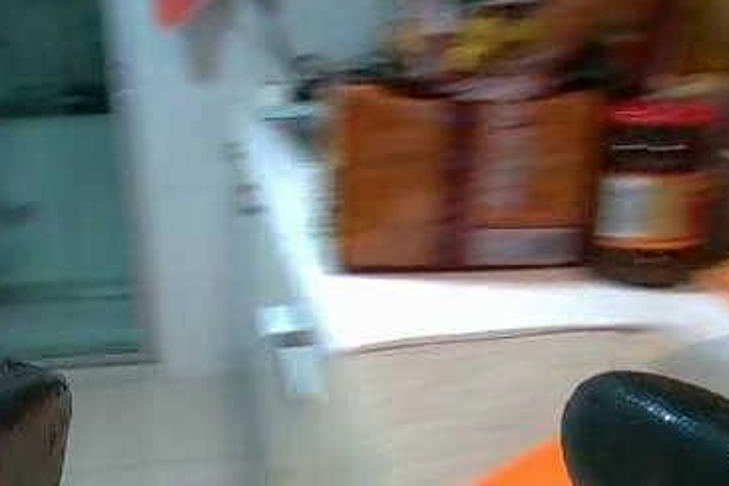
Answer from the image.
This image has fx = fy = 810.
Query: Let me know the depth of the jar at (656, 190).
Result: Roughly 484 millimetres from the viewpoint.
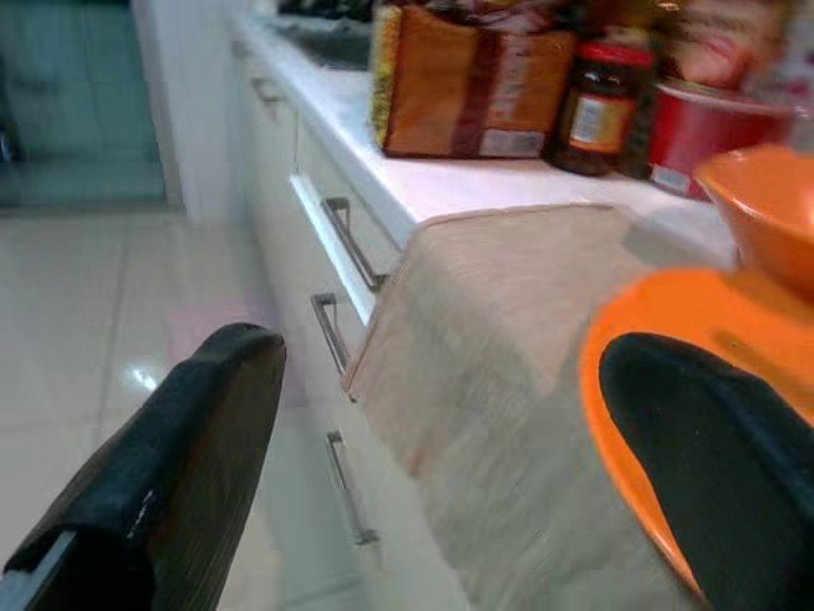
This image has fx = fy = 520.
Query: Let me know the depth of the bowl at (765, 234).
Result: Roughly 272 millimetres from the viewpoint.
